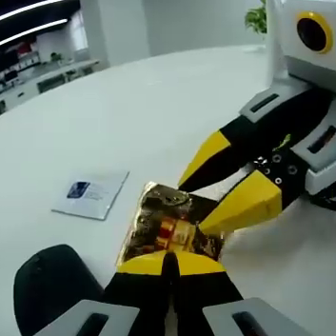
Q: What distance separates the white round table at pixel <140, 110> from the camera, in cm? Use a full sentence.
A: The distance from the camera to the white round table at pixel <140, 110> is 33.4 cm.
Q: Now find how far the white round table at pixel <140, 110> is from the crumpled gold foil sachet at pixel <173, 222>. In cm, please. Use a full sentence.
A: In the real scene, the crumpled gold foil sachet at pixel <173, 222> and the white round table at pixel <140, 110> are separated by 24.7 cm, point to point.
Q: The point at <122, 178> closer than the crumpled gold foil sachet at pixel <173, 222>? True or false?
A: False.
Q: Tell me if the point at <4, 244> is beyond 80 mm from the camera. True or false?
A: True.
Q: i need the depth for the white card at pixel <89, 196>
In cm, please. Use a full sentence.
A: From the viewpoint of this photo, the white card at pixel <89, 196> is 17.6 cm away.
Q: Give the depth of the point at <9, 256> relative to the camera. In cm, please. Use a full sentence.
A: Along the camera's viewing axis, the point at <9, 256> is 12.2 cm out.
